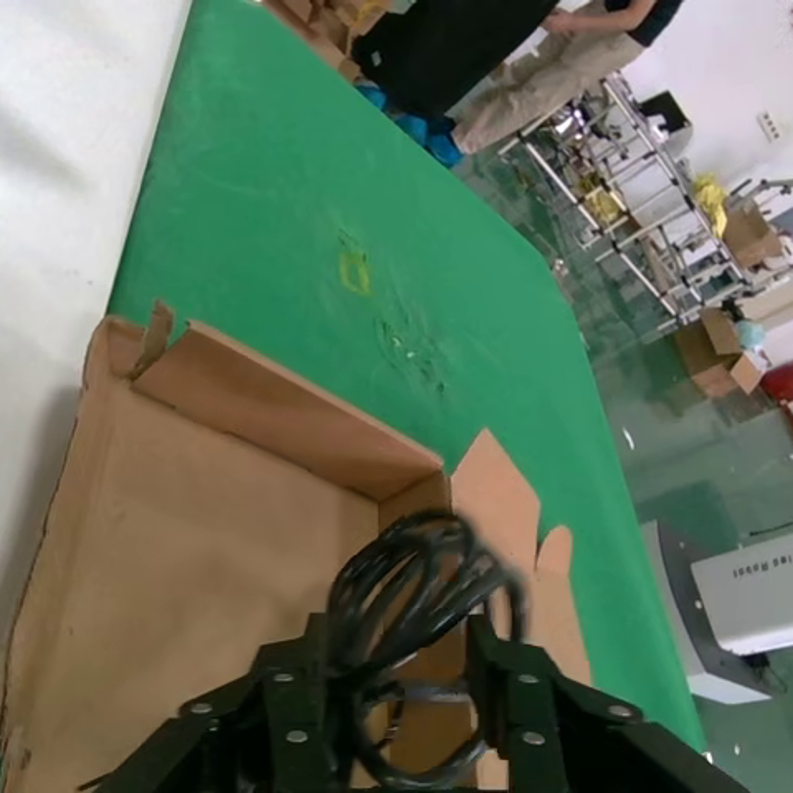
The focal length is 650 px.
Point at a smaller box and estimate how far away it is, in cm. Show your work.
Pixel: (717, 364)
Opposite edges: (694, 322), (735, 388)
Apparent span = sqrt((735 - 694)^2 + (388 - 322)^2) = 78 px
True span: about 58.8 cm
Depth = focal length * true span / apparent span = 650 * 58.8 / 78 = 490.0 cm
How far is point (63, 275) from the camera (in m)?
0.318
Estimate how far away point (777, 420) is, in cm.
629.1
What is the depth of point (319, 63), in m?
0.651
